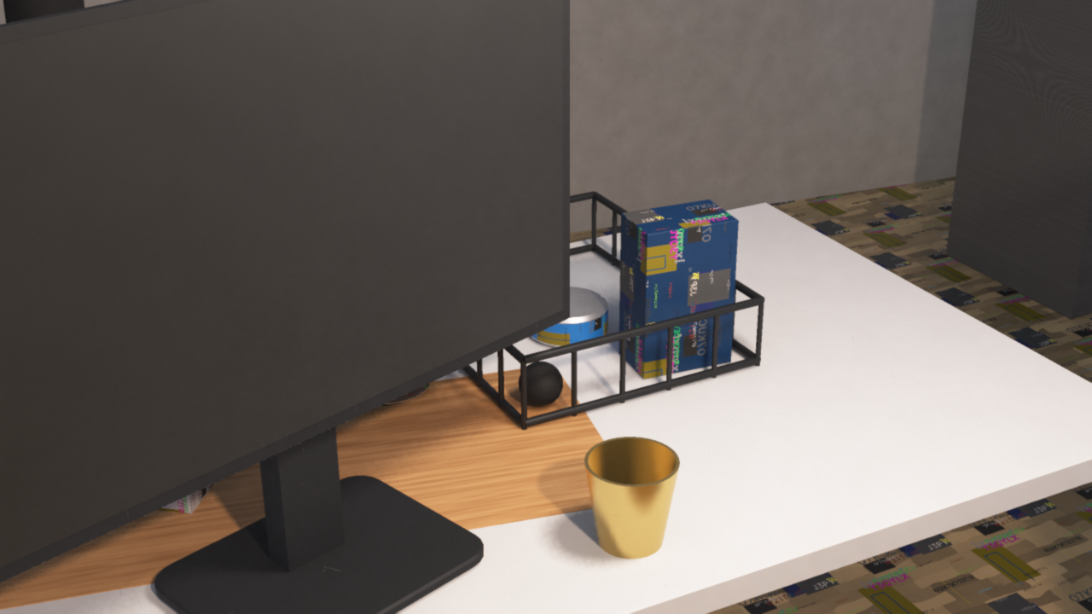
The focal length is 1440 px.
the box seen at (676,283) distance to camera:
1.39 m.
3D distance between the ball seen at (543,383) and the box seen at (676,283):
0.16 m.
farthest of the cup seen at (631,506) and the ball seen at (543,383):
The ball.
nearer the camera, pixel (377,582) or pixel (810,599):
Pixel (377,582).
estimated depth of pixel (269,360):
1.03 m.
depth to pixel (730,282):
1.41 m.
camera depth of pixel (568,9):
1.15 m.
